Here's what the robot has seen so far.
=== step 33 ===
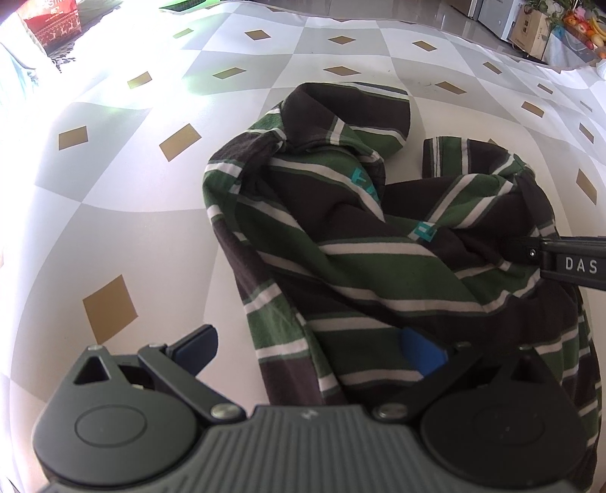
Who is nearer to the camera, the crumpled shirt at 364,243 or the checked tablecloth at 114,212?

That's the crumpled shirt.

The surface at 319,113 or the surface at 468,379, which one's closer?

The surface at 468,379 is closest.

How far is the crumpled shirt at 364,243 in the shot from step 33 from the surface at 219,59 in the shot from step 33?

Looks like 44.6 cm.

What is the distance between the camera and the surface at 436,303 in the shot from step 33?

The camera is 14.8 cm from the surface at 436,303 in the shot from step 33.

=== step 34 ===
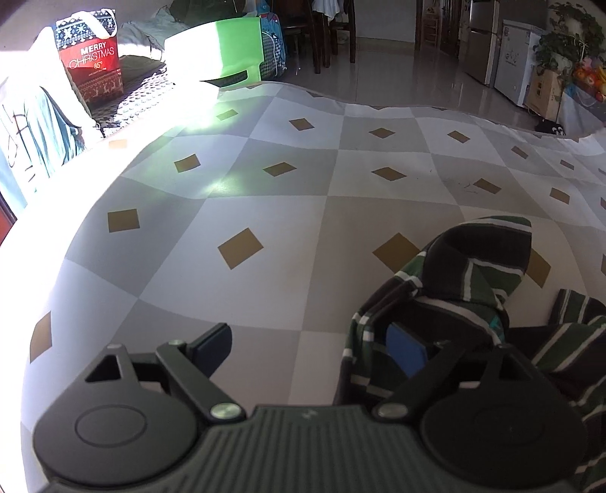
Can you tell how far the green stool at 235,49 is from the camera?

About 58.4 cm.

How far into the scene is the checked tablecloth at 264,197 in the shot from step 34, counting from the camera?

That's 36.2 cm.

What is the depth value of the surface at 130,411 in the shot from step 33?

5.2 cm, roughly.

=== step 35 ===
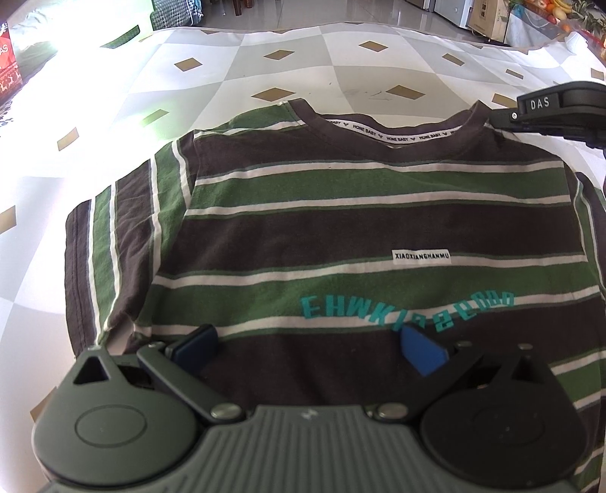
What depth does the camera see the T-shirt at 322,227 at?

Close to 16.9 cm.

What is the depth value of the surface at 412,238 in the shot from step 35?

It's roughly 16.3 cm from the lens.

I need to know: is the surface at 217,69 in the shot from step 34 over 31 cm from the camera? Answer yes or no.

Yes.

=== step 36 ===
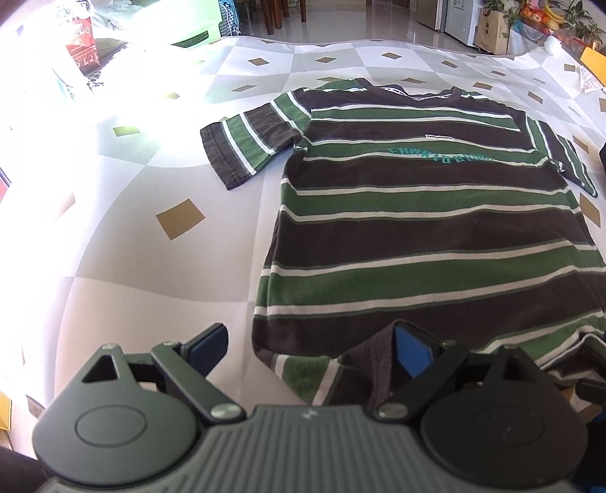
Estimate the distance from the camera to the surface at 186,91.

Approximately 47.0 cm.

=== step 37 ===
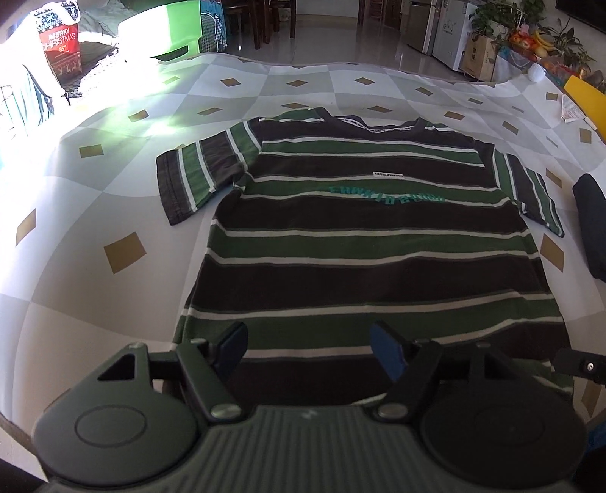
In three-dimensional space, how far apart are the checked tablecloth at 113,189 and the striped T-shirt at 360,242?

About 31.4 cm, straight-line.

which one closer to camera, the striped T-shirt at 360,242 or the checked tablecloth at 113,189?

Looks like the striped T-shirt.

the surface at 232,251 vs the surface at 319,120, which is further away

The surface at 319,120 lies farther out.

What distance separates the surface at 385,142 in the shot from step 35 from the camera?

19.8 cm.

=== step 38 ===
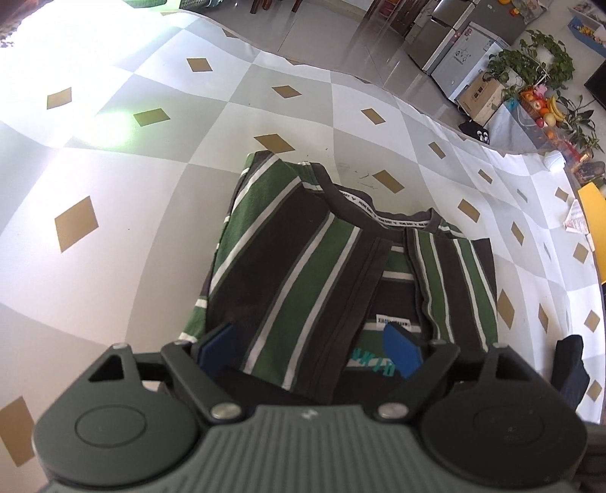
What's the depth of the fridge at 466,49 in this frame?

Its depth is about 153.7 cm.

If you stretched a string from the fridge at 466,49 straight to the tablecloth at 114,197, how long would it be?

It comes to 258.5 cm.

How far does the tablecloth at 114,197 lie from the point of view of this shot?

It's about 21.1 cm away.

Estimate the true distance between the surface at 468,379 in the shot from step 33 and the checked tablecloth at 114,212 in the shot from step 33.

Roughly 28.9 cm in a straight line.

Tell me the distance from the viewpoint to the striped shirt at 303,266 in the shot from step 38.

The striped shirt at 303,266 in the shot from step 38 sits about 23.6 cm away.

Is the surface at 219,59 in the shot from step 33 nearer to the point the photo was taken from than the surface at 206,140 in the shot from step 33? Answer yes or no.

No.

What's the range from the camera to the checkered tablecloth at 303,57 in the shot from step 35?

Around 36.6 cm.

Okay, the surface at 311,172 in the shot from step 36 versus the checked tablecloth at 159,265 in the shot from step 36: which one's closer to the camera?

Closer: the checked tablecloth at 159,265 in the shot from step 36

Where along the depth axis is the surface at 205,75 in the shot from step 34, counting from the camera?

Looks like 64.1 cm.

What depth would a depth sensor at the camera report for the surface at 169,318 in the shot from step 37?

Close to 20.6 cm.

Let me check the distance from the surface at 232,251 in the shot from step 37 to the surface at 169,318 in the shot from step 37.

I get 7.8 cm.

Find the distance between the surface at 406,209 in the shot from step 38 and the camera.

Its depth is about 35.9 cm.

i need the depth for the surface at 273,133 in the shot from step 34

Estimated at 50.7 cm.

